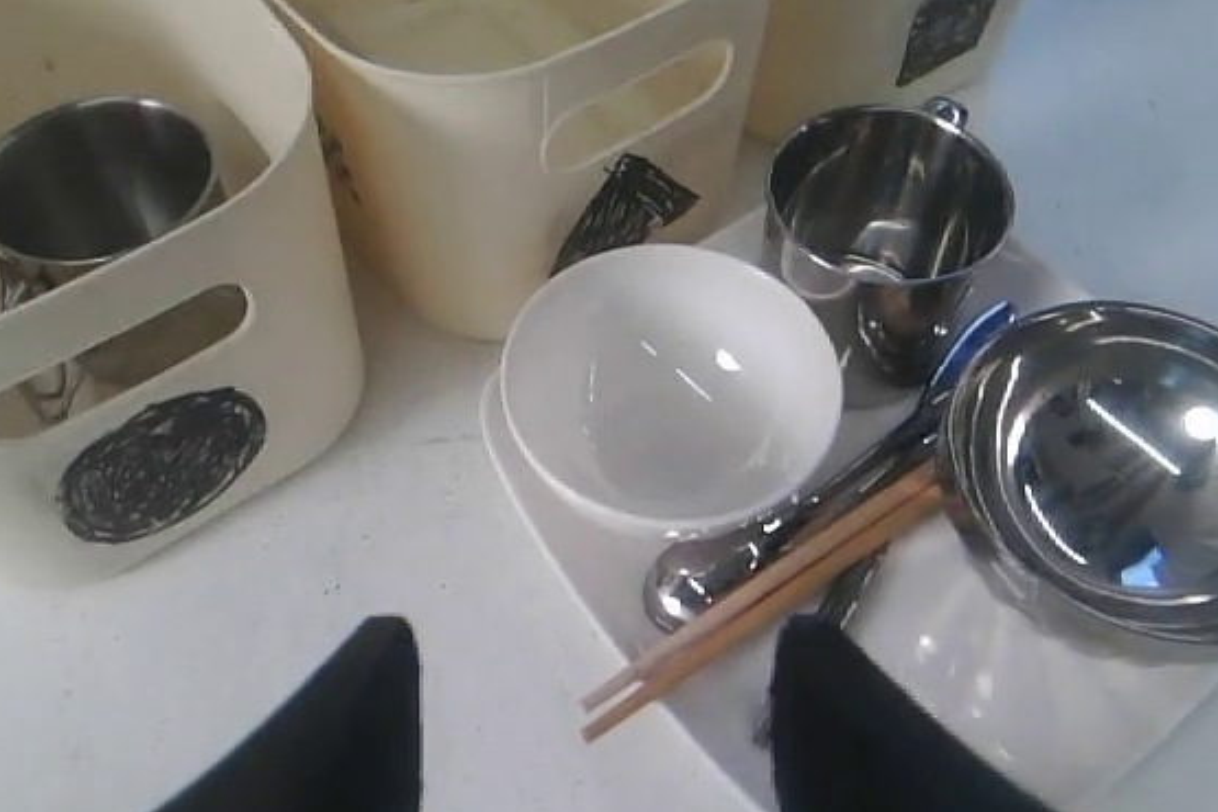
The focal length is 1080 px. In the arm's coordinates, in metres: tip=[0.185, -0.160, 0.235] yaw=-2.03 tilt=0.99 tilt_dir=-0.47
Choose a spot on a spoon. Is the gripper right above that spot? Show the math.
Spoon: pixel (705, 565)
Going straight down, the gripper lands: below the picture
Offset right in the picture ~ 0.042 m
Offset up in the picture ~ 0.129 m
Picture right, in the arm's axes = (cos(yaw), sin(yaw)) = (cos(-2.03), sin(-2.03)) = (-0.443, -0.896)
Picture up, in the arm's axes = (-sin(yaw), cos(yaw)) = (0.896, -0.443)
Move = offset right * picture right + offset up * picture up = 0.042 * (-0.443, -0.896) + 0.129 * (0.896, -0.443) = (0.097, -0.095) m
Target = tip + move = (0.185, -0.160) + (0.097, -0.095) = (0.282, -0.255) m
Distance to move = sqrt(0.097**2 + (-0.095)**2) = 0.136 m
Lined up (within 0.02 m)? 0.136 >= 0.02, so no
